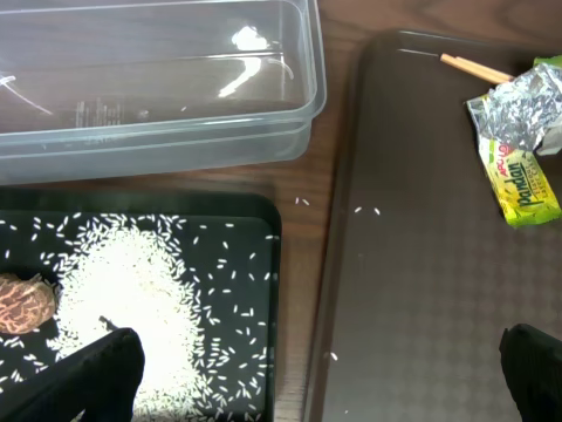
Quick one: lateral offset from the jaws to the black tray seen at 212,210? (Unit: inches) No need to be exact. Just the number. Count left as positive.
+4
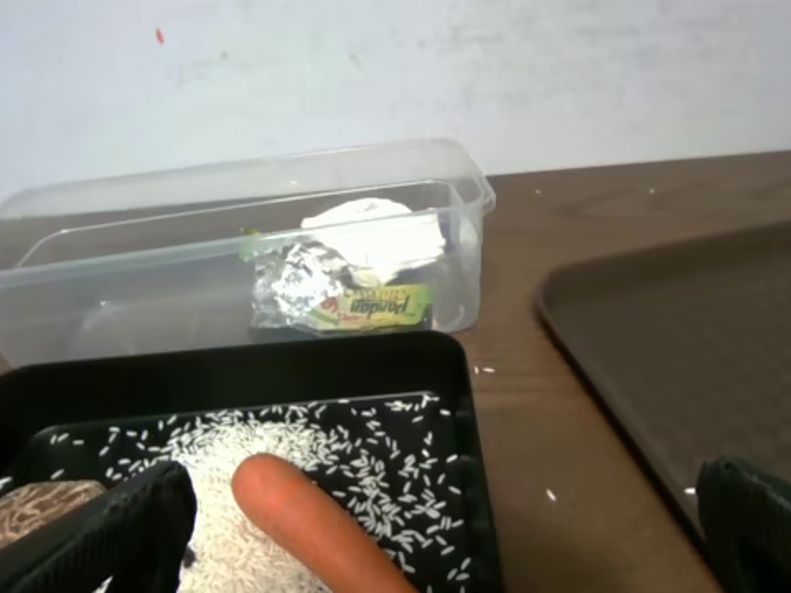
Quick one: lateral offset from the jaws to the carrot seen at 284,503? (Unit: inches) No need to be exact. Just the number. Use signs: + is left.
+3
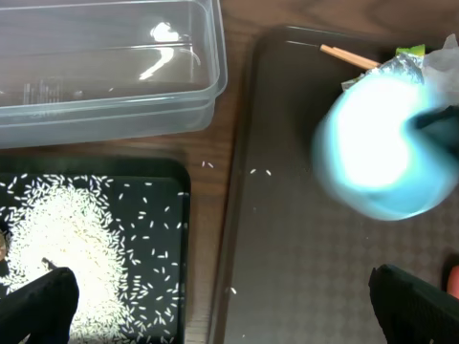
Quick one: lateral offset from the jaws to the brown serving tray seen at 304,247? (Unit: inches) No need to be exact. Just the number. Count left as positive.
-3
